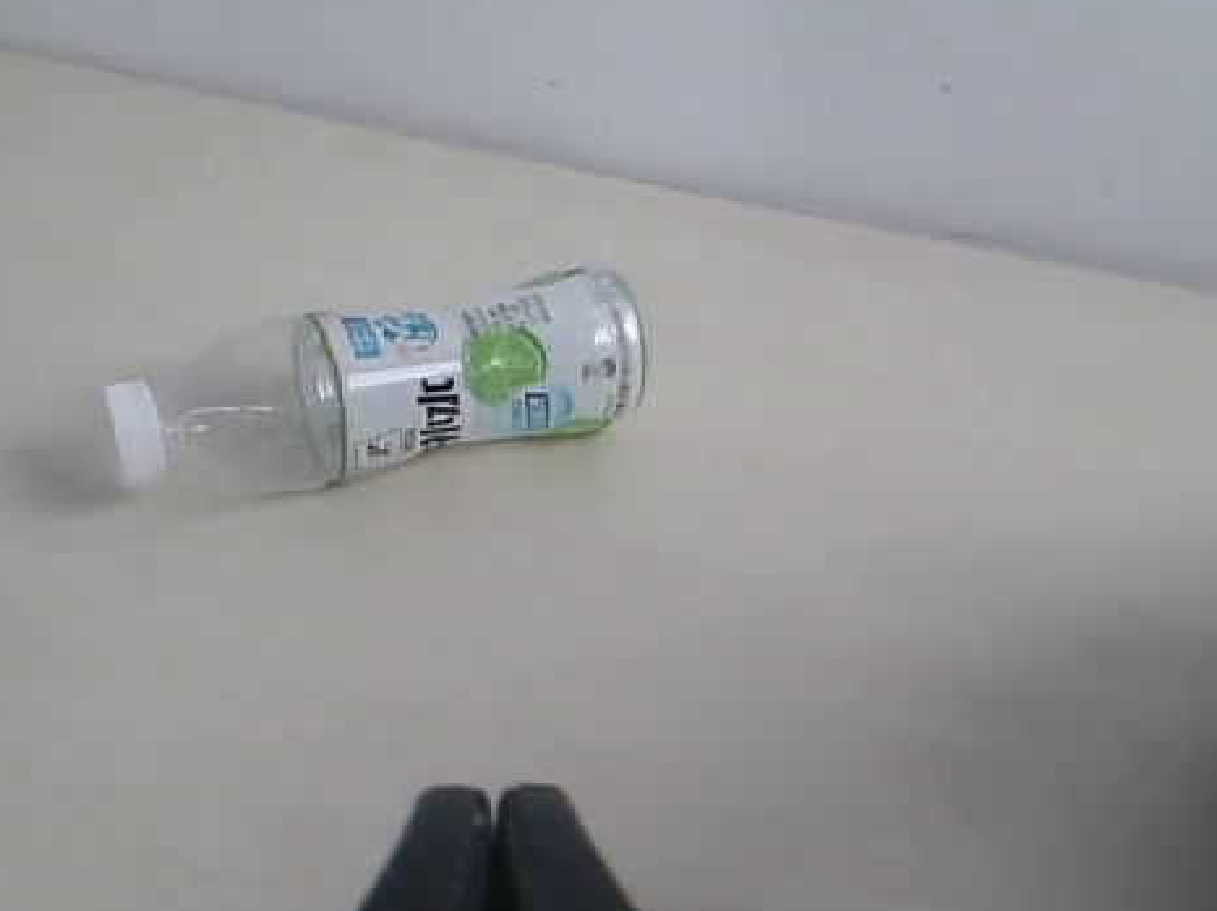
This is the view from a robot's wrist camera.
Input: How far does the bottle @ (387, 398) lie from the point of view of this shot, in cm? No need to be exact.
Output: 50 centimetres
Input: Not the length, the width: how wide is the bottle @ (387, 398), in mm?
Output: 61 millimetres
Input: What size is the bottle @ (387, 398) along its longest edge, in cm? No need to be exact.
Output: 22 centimetres
